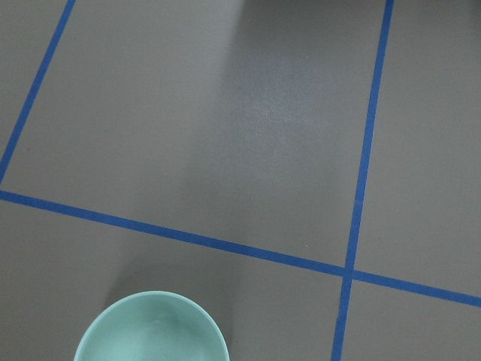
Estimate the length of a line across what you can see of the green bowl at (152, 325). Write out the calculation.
Actual size ≈ 11.1 cm
Opposite edges: (90, 326), (216, 326)
Apparent size = 216 - 90 = 126 px
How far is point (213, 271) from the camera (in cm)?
37.1
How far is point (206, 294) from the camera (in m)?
0.37
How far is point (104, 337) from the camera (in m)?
0.32
